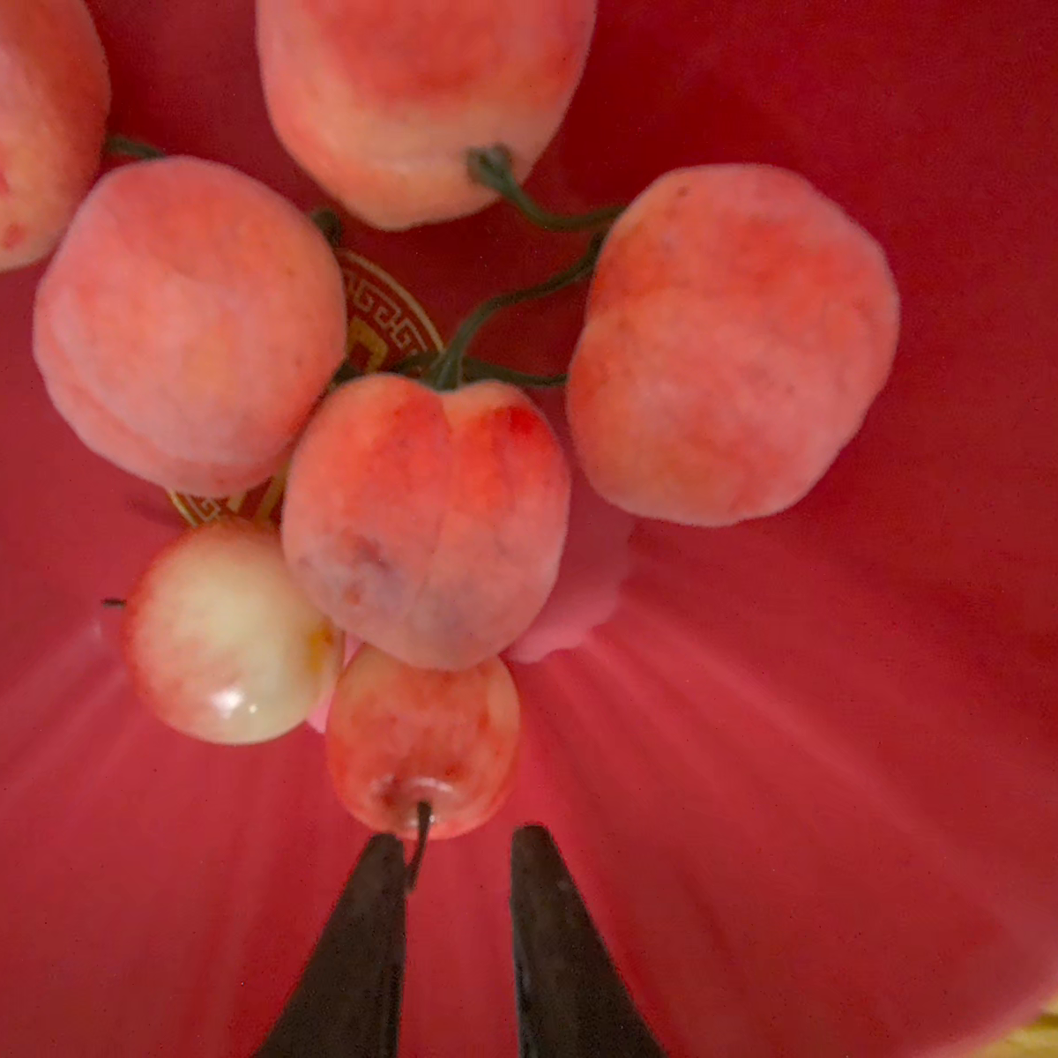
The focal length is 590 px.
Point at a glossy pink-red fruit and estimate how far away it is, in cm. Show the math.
Pixel: (733, 358)
Endpoints: (587, 309), (881, 387)
Size in pixels = √((881 − 587)² + (387 − 309)²) = 304 px
Physical size ≈ 3.5 cm
Distance from the camera = focal length × physical size ÷ size in pixels = 590 × 3.5 ÷ 304 = 6.8 cm
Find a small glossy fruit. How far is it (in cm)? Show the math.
Pixel: (233, 651)
Endpoints: (164, 549), (284, 733)
Size in pixels = √((284 − 164)² + (733 − 549)²) = 220 px
Physical size ≈ 3.4 cm
Distance from the camera = focal length × physical size ÷ size in pixels = 590 × 3.4 ÷ 220 = 9.1 cm
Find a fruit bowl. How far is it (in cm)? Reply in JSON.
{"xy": [861, 733], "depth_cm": 9.1}
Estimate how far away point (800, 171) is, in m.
0.08
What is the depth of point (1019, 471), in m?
0.07
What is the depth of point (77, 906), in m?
0.12
